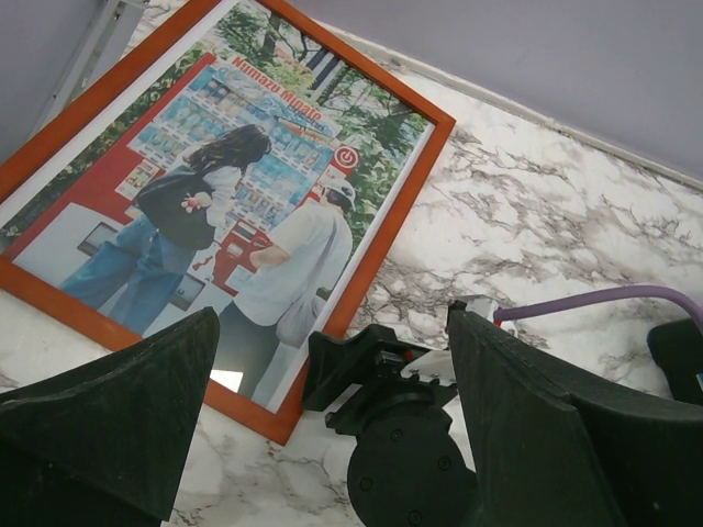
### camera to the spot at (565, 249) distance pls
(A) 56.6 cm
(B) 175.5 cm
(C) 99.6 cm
(A)

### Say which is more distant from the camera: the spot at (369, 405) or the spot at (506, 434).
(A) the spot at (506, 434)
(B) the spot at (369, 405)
(B)

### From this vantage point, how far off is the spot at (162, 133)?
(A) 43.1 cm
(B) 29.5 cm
(A)

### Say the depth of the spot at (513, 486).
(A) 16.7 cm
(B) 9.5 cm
(B)

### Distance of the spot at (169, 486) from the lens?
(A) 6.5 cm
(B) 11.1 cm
(B)

